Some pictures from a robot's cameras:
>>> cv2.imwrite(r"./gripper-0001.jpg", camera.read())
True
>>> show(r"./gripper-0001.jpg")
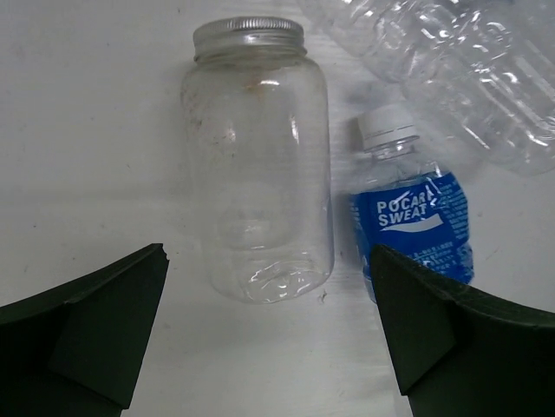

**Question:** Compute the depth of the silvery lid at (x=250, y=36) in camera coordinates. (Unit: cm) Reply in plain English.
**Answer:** I'd estimate 14.9 cm.

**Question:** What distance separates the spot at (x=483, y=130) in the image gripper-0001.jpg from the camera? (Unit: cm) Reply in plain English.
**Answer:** It's roughly 22.6 cm from the lens.

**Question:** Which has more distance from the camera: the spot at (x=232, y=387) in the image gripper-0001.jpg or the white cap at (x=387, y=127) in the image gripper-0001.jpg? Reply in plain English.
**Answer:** The spot at (x=232, y=387) in the image gripper-0001.jpg, by depth.

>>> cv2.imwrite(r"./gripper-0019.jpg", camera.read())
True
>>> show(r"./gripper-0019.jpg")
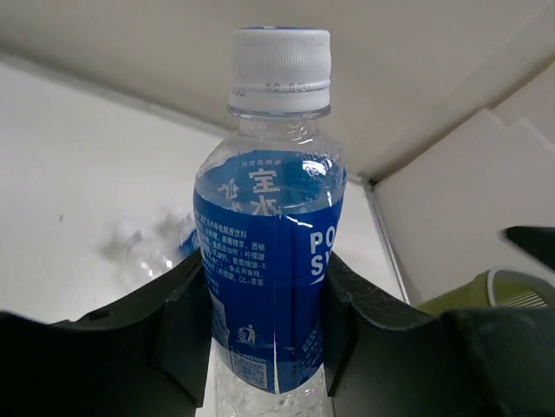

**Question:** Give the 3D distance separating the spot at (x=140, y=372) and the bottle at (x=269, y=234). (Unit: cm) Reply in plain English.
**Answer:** roughly 4.3 cm

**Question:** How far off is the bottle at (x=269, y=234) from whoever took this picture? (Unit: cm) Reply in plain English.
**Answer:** 9.0 cm from the camera.

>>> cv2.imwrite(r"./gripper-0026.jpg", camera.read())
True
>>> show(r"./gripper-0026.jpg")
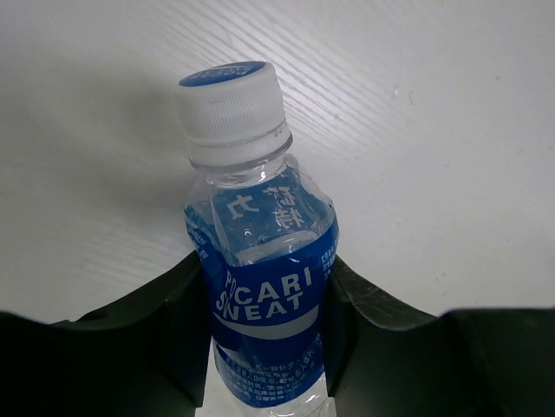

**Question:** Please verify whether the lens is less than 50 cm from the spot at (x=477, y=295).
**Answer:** Yes

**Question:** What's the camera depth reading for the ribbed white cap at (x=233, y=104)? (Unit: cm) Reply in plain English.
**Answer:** Somewhere near 9.1 cm.

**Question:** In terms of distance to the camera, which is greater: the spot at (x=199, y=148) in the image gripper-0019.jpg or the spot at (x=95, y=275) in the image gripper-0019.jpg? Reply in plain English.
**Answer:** The spot at (x=199, y=148) in the image gripper-0019.jpg, I'd say.

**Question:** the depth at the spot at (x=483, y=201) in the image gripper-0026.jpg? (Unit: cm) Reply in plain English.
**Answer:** Looks like 25.2 cm.

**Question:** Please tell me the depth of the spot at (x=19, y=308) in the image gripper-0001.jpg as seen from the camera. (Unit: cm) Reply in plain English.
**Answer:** The camera is 7.9 cm from the spot at (x=19, y=308) in the image gripper-0001.jpg.

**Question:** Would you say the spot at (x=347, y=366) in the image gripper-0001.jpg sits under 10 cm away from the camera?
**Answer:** No

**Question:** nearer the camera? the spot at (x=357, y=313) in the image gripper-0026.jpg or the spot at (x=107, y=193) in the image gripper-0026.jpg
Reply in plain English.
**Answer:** The closer one is the spot at (x=357, y=313) in the image gripper-0026.jpg.

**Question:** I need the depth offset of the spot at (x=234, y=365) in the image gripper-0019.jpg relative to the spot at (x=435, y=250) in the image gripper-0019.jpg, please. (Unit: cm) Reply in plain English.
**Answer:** Roughly -69.6 cm.

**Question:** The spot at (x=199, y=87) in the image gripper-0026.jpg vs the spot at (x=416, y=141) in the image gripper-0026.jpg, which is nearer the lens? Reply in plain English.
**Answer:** Closer: the spot at (x=199, y=87) in the image gripper-0026.jpg

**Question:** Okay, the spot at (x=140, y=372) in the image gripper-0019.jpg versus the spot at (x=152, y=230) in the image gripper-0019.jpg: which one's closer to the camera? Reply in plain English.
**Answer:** The spot at (x=140, y=372) in the image gripper-0019.jpg.

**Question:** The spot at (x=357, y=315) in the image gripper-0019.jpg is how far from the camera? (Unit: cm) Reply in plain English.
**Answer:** Somewhere near 7.2 cm.

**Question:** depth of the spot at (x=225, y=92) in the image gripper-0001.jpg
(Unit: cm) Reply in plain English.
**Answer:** 19.6 cm from the camera.

